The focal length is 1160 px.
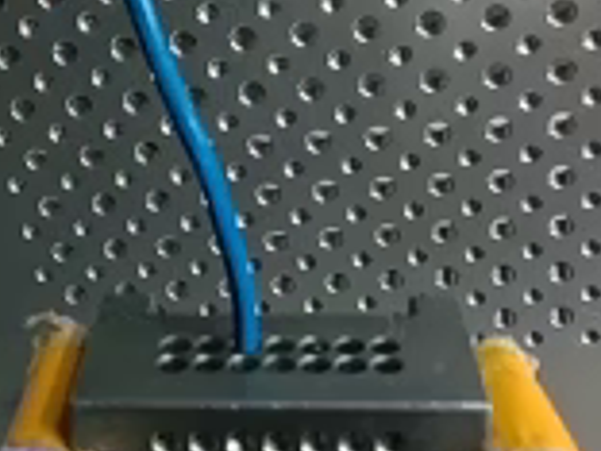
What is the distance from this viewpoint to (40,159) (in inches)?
16.12

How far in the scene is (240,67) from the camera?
378 mm

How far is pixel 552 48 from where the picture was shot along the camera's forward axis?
36.6 centimetres

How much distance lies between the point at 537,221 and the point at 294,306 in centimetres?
9.4

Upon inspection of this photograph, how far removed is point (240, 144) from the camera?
0.394m

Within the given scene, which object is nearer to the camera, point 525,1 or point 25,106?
point 525,1

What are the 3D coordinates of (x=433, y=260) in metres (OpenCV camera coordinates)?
(0.047, 0.012, 0.415)

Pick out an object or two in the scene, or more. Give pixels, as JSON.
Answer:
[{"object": "dark connector", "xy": [275, 375]}, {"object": "blue cable", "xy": [167, 71]}]

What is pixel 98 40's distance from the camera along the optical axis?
0.376m

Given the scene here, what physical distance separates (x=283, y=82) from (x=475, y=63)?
0.062 m

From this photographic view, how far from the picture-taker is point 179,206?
1.346ft

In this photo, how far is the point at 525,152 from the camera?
392 millimetres

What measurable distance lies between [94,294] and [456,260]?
0.136 m

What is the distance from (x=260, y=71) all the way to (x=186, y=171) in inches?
1.99

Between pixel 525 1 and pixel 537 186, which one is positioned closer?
pixel 525 1

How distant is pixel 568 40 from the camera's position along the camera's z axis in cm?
36.3

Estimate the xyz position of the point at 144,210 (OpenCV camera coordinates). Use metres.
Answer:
(-0.056, -0.006, 0.413)
